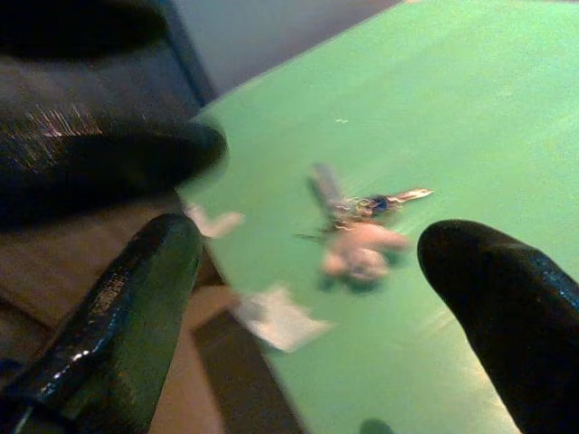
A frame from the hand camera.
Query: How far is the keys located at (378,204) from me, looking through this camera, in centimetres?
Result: 25.8
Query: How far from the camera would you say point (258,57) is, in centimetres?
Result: 50.7
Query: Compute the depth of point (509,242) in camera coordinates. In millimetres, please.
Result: 75
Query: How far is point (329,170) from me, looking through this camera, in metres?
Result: 0.306
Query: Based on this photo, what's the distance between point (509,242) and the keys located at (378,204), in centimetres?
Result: 18.4
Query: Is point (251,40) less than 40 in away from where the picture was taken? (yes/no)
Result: yes
